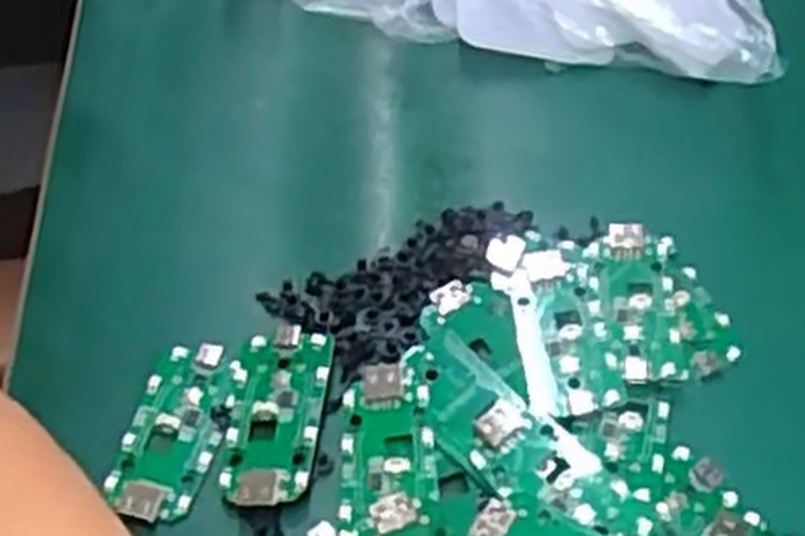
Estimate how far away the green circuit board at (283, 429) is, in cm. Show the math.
Opposite edges: (290, 325), (259, 509)
True span ~ 6.1 cm
Apparent span = sqrt((290 - 259)**2 + (509 - 325)**2) = 187 px
Focal length ~ 1130 px
Distance = focal length * true span / apparent span = 1130 * 6.1 / 187 = 36.9 cm
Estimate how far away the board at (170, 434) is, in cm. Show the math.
Opposite edges: (216, 344), (135, 522)
True span ~ 6.5 cm
Apparent span = sqrt((216 - 135)**2 + (522 - 344)**2) = 196 px
Distance = focal length * true span / apparent span = 1130 * 6.5 / 196 = 37.5 cm
